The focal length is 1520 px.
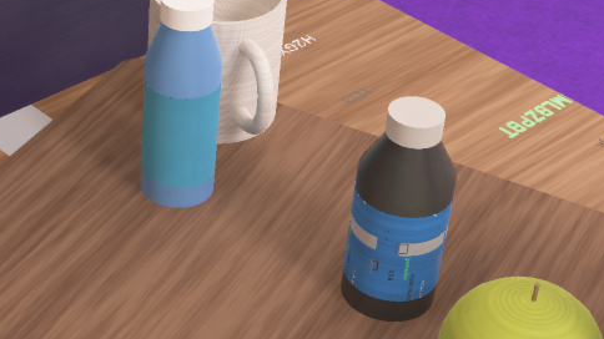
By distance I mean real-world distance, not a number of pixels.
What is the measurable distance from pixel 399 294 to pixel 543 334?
117mm

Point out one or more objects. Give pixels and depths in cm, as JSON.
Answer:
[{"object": "bottle", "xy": [399, 214], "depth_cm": 80.8}]

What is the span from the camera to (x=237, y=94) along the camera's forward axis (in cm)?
95.9

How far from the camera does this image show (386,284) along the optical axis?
0.836m

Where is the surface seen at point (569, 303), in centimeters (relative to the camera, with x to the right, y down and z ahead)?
(13.2, 6.6, 76.0)

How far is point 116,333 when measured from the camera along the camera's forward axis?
0.821m

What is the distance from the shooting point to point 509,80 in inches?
42.36

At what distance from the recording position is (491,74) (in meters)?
1.080

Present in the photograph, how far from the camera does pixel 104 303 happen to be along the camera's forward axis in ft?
2.755

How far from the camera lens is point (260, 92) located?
92.3cm

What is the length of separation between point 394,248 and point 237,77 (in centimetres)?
18.7

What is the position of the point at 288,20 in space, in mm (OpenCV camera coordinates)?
(-10, -109, 1117)

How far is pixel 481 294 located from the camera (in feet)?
2.509
